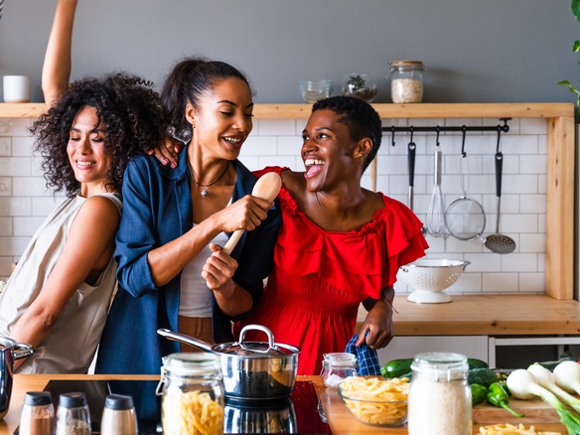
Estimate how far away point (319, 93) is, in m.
4.285
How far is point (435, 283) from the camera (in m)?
4.234
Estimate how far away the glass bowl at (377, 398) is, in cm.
192.1
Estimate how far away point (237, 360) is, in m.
2.004
